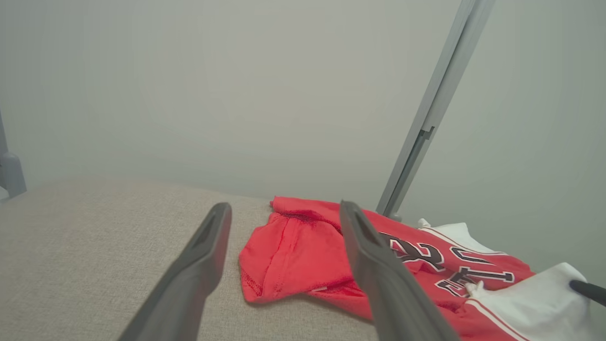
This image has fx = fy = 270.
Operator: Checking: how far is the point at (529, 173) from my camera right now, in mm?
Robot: 771 millimeters
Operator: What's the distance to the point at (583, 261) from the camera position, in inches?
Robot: 35.5 inches
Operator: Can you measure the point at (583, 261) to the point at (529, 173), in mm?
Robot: 441 millimeters
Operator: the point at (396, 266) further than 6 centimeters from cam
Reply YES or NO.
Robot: YES
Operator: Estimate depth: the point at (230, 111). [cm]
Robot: 62.4 centimeters
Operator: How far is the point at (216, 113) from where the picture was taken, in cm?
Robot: 62.1 centimeters
